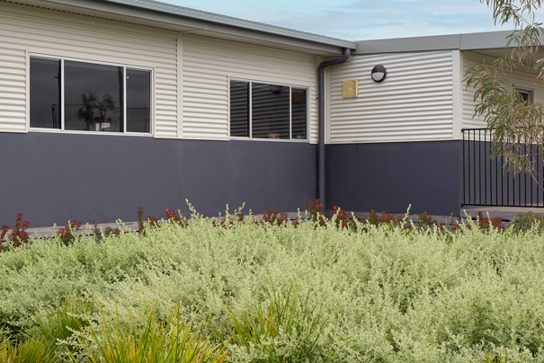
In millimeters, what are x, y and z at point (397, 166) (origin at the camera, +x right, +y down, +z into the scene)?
(2451, -300, 13677)

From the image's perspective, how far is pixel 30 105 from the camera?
9.71 meters

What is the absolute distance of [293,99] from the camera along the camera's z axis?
13954mm

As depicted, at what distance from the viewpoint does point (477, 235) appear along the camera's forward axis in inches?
225

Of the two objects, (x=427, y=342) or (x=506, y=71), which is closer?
(x=427, y=342)

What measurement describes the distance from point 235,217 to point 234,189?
547 centimetres

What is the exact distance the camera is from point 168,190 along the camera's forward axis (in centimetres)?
1152

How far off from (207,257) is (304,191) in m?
9.55

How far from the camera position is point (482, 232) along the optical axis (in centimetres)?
609

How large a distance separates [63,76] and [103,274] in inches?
230

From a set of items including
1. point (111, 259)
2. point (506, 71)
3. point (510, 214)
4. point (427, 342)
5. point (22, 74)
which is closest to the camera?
point (427, 342)

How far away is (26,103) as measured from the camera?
9.62 metres

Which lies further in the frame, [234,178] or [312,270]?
[234,178]

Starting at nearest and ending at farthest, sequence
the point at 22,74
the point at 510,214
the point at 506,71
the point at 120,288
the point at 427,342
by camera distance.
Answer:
1. the point at 427,342
2. the point at 120,288
3. the point at 22,74
4. the point at 510,214
5. the point at 506,71

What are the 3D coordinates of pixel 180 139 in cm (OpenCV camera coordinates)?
(-161, -73, 1172)

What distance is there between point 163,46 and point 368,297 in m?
8.55

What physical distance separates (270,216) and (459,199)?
214 inches

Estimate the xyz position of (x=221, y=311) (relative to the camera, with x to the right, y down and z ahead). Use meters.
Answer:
(-0.28, 0.72, 3.75)

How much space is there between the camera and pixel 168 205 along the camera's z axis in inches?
455

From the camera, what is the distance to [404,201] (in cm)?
1366

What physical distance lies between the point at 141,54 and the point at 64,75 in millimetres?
1483

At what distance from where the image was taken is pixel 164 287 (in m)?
4.07

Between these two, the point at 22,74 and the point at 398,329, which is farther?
the point at 22,74
